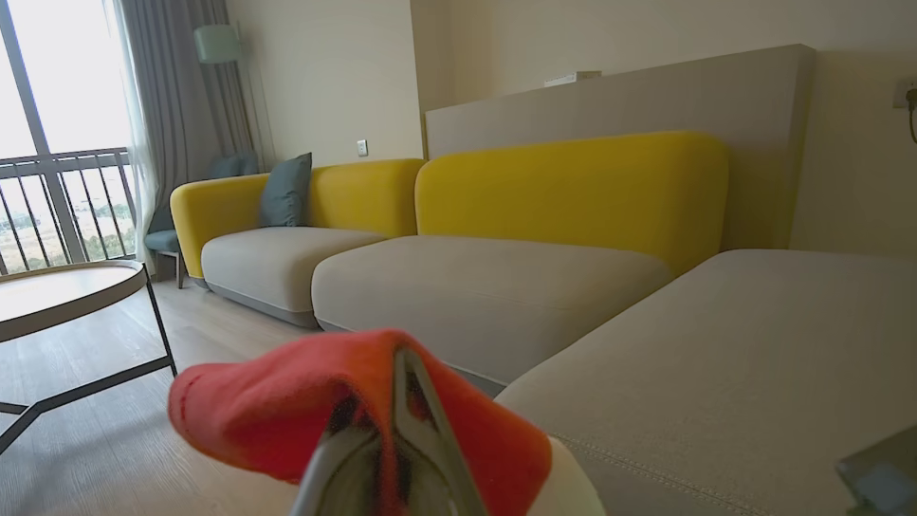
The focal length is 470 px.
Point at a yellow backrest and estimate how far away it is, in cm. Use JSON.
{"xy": [617, 192], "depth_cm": 138.9}
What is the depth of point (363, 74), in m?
2.552
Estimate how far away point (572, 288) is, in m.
1.056
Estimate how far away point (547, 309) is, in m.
1.027
